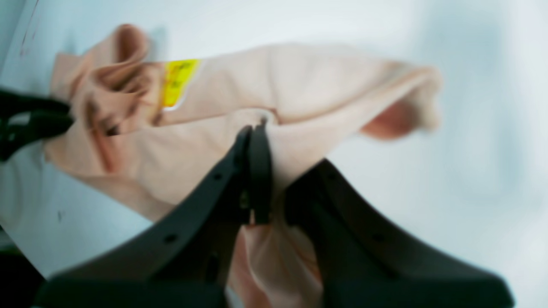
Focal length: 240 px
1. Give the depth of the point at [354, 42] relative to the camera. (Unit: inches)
I'd say 7.2 in.
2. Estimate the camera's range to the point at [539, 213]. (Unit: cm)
Close to 12.8 cm.
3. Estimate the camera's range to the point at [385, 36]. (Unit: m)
Its depth is about 0.173 m.
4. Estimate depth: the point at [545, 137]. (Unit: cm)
It's 13.0 cm away.
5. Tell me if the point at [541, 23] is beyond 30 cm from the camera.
no
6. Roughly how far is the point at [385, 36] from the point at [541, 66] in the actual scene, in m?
approx 0.091 m
